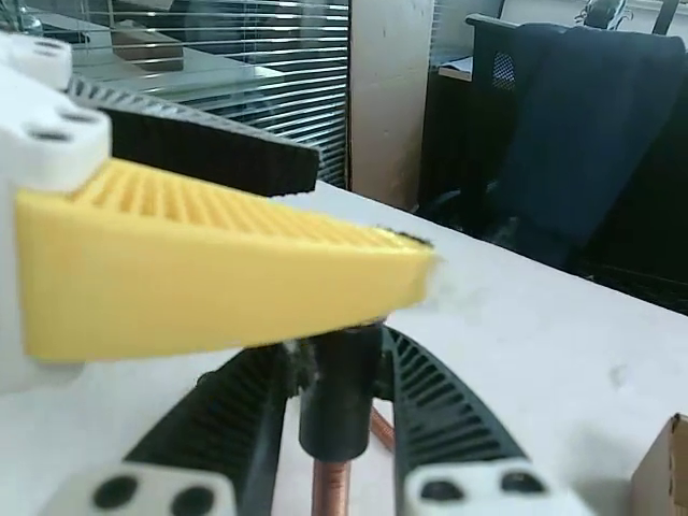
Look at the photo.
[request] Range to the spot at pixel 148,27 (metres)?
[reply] 0.841 metres from the camera.
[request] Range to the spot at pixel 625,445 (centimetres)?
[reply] I'd say 28.7 centimetres.
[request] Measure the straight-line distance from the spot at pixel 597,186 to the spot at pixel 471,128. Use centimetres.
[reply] My estimate is 19.8 centimetres.
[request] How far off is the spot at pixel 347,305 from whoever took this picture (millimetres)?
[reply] The spot at pixel 347,305 sits about 82 millimetres away.
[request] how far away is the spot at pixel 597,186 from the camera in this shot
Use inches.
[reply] Somewhere near 18.3 inches.
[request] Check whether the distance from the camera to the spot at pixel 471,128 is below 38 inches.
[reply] Yes.
